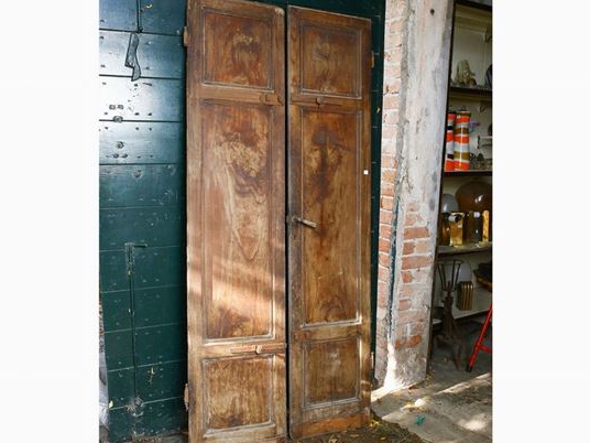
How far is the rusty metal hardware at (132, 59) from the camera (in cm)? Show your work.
Edge pixels: (130, 33), (133, 81)
Actual span ≈ 21.6 cm
Span in pixels = √((133 − 130)² + (81 − 33)²) = 48 px
Focal length ≈ 540 px
Depth = focal length × actual span ÷ span in pixels = 540 × 21.6 ÷ 48 = 243.0 cm
